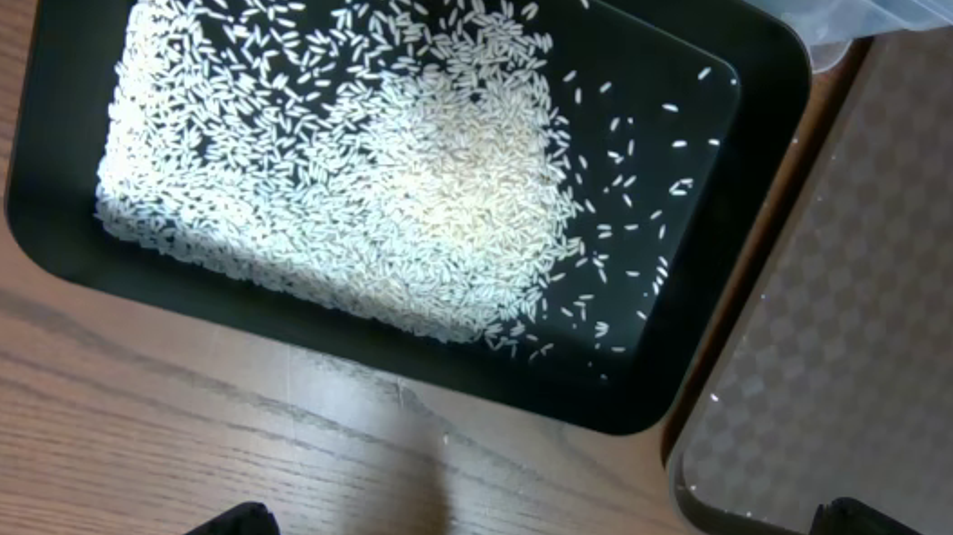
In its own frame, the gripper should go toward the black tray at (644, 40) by 45 millimetres to the right and 71 millimetres up.
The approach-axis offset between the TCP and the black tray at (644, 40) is 218 millimetres.
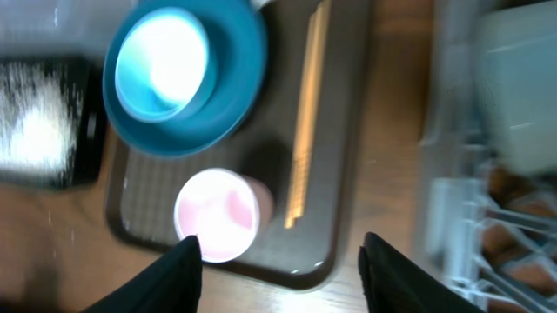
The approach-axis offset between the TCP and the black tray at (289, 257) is 158 millimetres.
